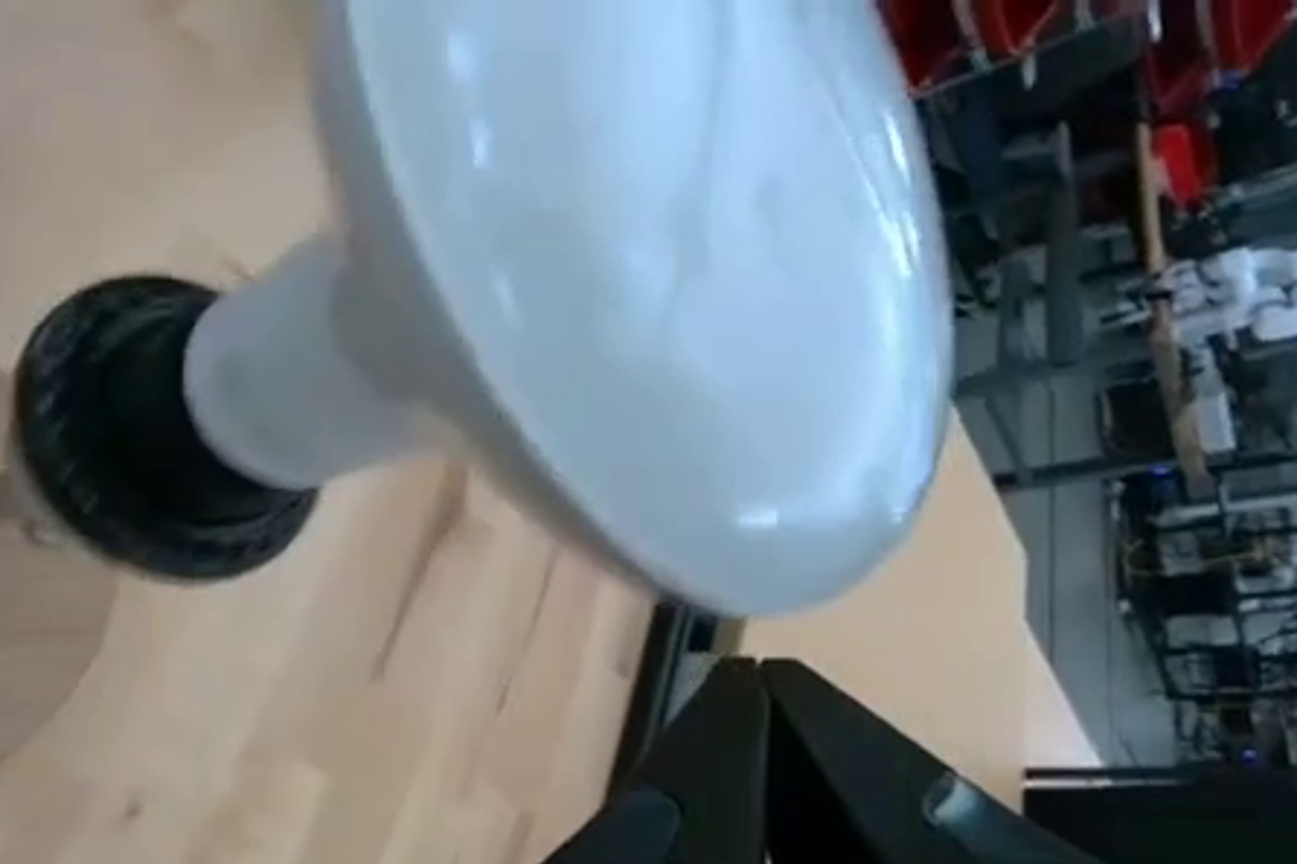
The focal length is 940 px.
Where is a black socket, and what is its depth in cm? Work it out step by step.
Pixel: (138, 469)
Endpoints: (70, 295), (217, 580)
Size in the image = √((217 − 70)² + (580 − 295)²) = 321 px
Real size ≈ 5.3 cm
Depth = focal length × real size ÷ size in the image = 940 × 5.3 ÷ 321 = 15.5 cm
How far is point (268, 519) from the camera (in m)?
0.170
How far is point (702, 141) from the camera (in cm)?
9.7
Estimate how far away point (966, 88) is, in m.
3.038
